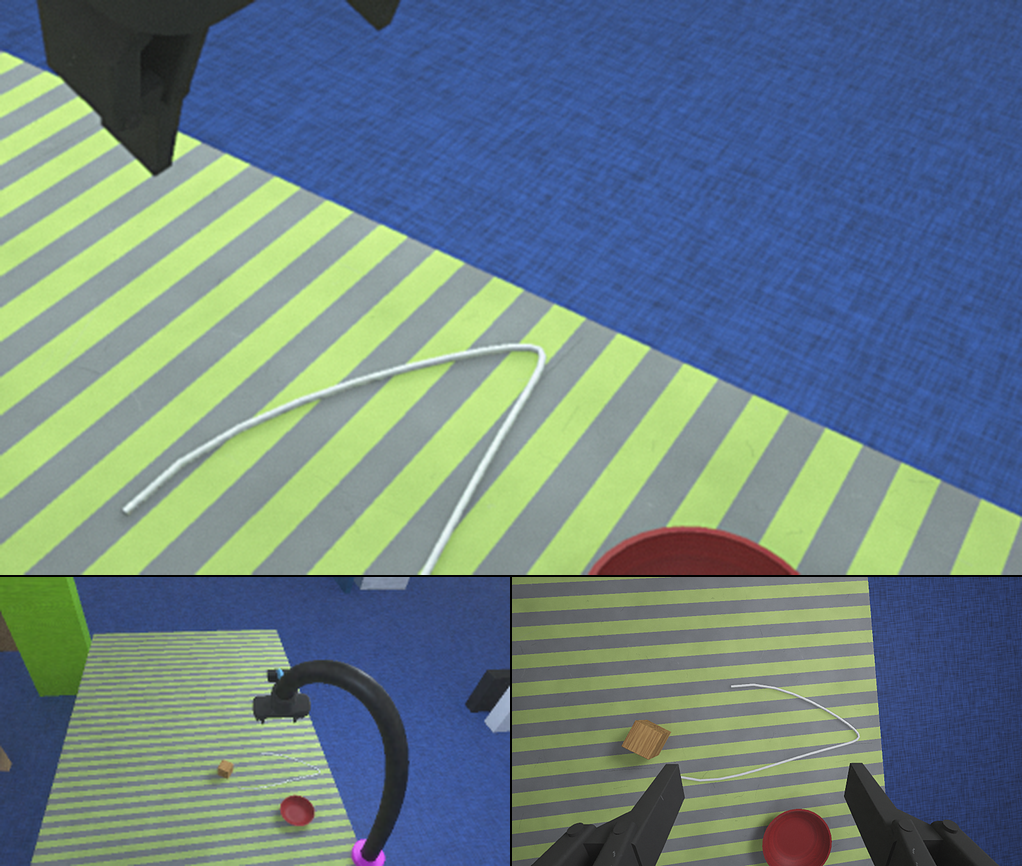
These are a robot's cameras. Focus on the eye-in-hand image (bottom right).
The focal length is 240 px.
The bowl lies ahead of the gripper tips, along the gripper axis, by 162 mm.
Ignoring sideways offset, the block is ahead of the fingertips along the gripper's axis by 181 mm.
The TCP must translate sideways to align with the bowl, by 51 mm right.
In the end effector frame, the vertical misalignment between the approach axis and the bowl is 250 mm down.
